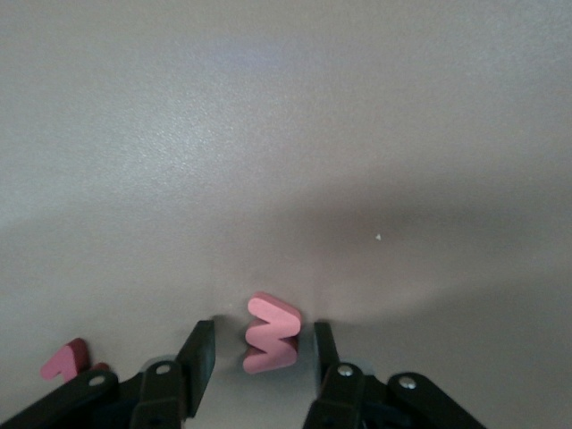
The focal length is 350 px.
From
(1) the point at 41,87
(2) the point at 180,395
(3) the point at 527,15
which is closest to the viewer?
(2) the point at 180,395

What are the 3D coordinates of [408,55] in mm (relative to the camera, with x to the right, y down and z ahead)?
(50, -67, 143)

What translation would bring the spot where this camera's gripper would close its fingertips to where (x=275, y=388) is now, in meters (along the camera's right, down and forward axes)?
(0.005, 0.023, 0.000)

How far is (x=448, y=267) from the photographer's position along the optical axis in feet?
0.495

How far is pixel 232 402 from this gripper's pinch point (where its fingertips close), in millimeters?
35

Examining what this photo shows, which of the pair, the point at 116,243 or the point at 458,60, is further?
the point at 116,243

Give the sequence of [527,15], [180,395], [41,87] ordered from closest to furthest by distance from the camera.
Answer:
[180,395]
[527,15]
[41,87]

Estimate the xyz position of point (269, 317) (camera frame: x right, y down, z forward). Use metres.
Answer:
(-0.008, 0.045, 0.153)

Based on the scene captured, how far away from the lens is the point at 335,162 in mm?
150

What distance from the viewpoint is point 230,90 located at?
0.151 meters

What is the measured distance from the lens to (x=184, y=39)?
0.493 feet

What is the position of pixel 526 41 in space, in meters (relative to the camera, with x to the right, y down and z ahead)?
(0.097, -0.071, 0.139)

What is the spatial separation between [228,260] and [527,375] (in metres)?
0.144

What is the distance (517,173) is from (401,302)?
0.241 feet

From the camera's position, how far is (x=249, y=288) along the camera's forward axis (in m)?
0.160

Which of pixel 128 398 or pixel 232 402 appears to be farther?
pixel 232 402

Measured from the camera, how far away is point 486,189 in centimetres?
14.6

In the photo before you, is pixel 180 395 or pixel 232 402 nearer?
pixel 180 395

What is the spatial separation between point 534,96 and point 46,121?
0.704 ft

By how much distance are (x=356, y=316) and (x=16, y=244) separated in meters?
0.167

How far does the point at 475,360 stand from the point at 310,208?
101 millimetres

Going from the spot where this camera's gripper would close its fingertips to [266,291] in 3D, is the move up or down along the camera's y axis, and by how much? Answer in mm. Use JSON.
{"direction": "up", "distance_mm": 25}

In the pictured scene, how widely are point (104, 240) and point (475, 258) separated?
0.557 feet

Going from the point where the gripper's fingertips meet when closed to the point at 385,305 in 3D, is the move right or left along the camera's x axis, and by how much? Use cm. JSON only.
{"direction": "right", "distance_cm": 5.5}

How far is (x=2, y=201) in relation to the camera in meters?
0.166

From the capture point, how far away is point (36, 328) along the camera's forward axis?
0.563 feet

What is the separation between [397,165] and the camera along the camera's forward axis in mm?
148
